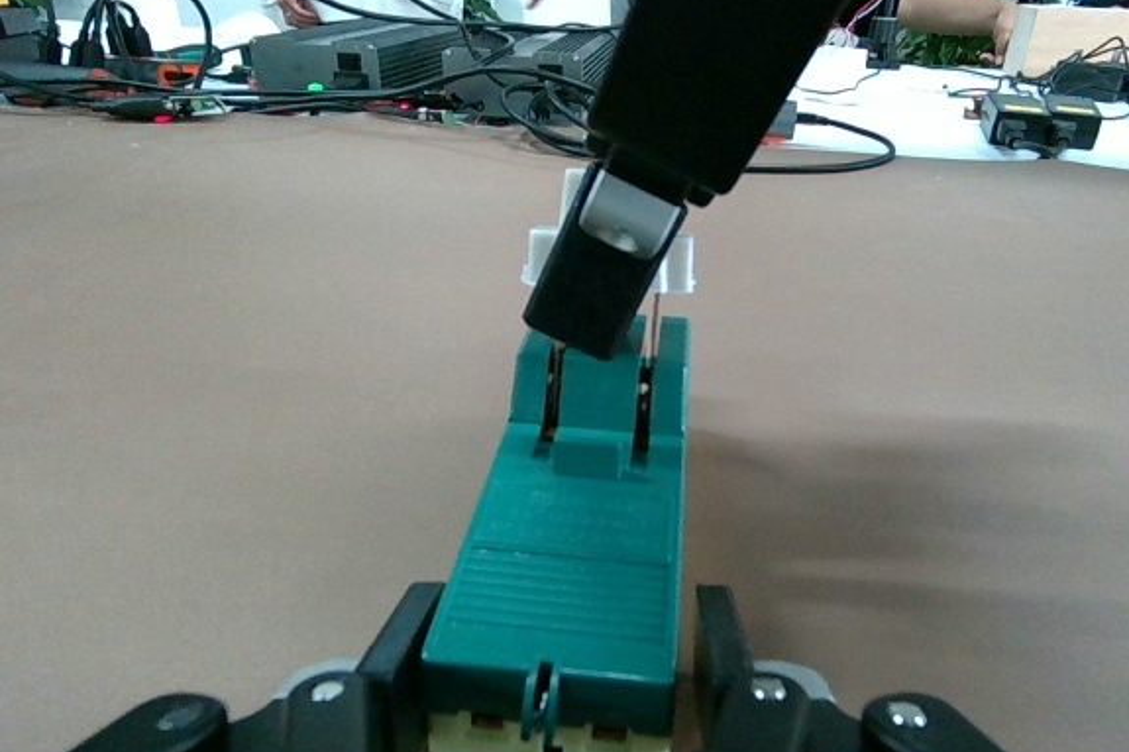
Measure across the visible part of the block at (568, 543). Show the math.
Real size ≈ 4.2 cm
Opposite edges: (466, 535), (681, 552)
Apparent size = √((681 − 466)² + (552 − 535)²) = 216 px
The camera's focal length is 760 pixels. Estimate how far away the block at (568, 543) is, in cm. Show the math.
Depth = focal length × real size / apparent size = 760 × 4.2 / 216 = 14.8 cm
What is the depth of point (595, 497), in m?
0.161
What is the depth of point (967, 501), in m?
0.215
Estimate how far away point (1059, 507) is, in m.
0.213
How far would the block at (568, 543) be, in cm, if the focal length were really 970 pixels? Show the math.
Depth = focal length × real size / apparent size = 970 × 4.2 / 216 = 18.9 cm
